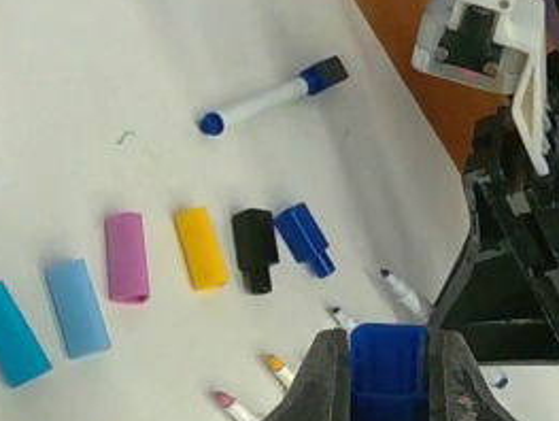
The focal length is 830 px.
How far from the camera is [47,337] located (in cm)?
26.9

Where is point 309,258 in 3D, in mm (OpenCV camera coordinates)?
(13, 21, 360)

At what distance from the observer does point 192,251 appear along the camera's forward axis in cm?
31.7

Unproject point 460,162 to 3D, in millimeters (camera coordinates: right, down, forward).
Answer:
(109, -29, 491)

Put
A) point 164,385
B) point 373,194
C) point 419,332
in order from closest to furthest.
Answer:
point 419,332 < point 164,385 < point 373,194

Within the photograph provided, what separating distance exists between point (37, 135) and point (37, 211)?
0.091 ft

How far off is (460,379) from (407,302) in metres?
0.299

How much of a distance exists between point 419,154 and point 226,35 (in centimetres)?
14.3

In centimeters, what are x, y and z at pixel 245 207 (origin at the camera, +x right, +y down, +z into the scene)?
(-1.3, -0.1, 35.1)

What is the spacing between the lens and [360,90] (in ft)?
1.461

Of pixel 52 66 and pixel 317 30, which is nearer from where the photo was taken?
pixel 52 66

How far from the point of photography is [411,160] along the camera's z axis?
0.458 meters

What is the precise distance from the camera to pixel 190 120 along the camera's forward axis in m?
0.346

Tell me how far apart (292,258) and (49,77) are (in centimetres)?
12.2

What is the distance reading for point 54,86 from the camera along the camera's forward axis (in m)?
0.304

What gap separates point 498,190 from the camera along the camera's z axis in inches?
12.27

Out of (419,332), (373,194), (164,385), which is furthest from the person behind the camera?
(373,194)

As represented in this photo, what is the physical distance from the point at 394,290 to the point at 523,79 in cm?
14.3

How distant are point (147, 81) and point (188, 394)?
123 mm

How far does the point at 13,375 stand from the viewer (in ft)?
0.828

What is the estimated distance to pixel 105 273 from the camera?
0.956 ft

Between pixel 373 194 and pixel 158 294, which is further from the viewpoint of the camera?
pixel 373 194
